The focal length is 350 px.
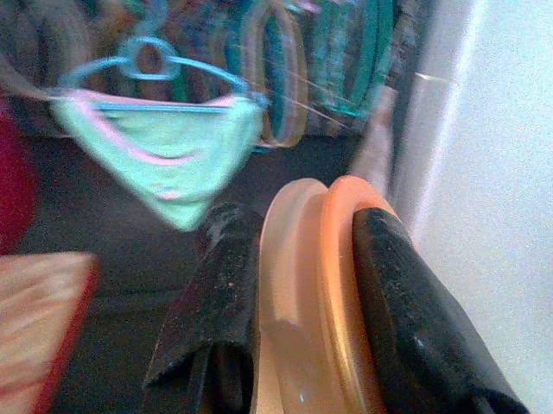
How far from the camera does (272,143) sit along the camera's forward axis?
0.539 meters

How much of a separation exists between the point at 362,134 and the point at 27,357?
0.512 m

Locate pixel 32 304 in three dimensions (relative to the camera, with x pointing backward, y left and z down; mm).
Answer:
(-305, 218, 87)

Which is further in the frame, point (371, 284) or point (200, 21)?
point (200, 21)

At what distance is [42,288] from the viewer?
0.324m

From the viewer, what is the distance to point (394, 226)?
83 millimetres

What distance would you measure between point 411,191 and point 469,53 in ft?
0.755

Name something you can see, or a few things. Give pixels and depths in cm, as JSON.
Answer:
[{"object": "orange dish", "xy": [314, 293], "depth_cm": 7.5}]

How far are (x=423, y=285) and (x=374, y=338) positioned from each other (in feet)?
0.043

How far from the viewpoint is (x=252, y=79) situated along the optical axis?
1.603ft

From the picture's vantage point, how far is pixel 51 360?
258 mm

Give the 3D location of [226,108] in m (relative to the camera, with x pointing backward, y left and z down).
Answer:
(-0.484, 0.074, -0.136)

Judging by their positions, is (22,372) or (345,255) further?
(22,372)

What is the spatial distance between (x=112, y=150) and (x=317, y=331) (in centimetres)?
48.0

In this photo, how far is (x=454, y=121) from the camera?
0.544 m

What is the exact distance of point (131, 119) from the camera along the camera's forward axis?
1.551ft

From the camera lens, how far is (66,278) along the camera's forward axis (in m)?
0.342

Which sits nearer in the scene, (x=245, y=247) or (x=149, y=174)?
(x=245, y=247)
